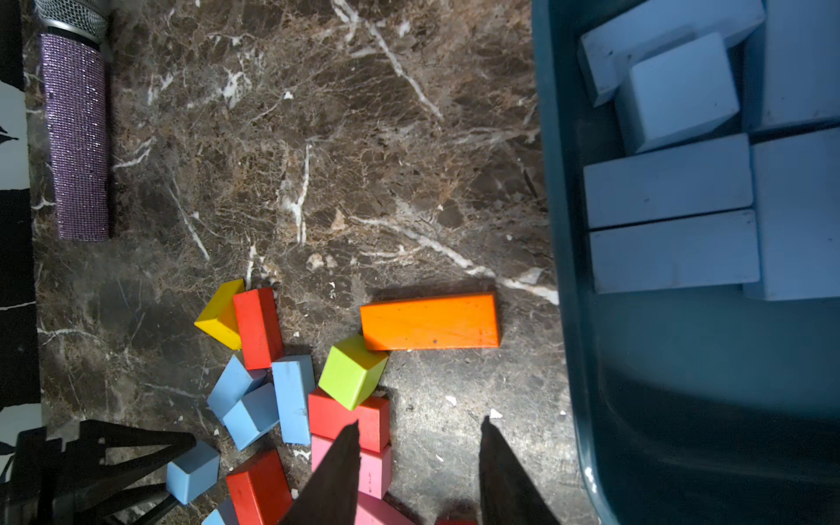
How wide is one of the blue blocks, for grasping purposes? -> 2.8 cm.
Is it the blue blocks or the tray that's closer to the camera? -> The blue blocks.
